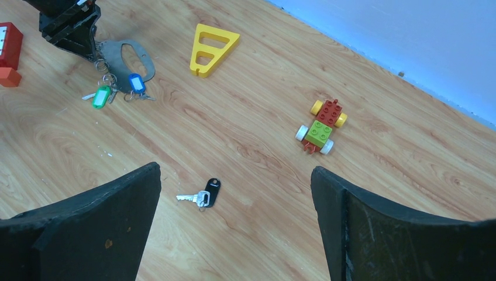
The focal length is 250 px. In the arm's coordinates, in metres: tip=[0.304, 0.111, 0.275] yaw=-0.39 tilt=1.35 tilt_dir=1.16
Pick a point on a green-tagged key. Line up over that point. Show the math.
Green-tagged key: pixel (104, 91)
Where the gripper would land: (228, 228)
Error right in the image ≈ -0.240 m
Error up in the image ≈ 0.241 m
Image right, in the arm's axes = (cos(yaw), sin(yaw)) = (cos(-0.39), sin(-0.39)) = (0.925, -0.380)
Image up, in the arm's axes = (-sin(yaw), cos(yaw)) = (0.380, 0.925)
Move = error right · image right + error up · image up = -0.240 · (0.925, -0.380) + 0.241 · (0.380, 0.925) = (-0.130, 0.314) m
Target = tip + move = (0.304, 0.111) + (-0.130, 0.314) = (0.174, 0.425) m
Length of the move = √((-0.130)² + 0.314²) = 0.340 m
Lined up to begin with (within 0.02 m)? 0.340 ≥ 0.02, so no
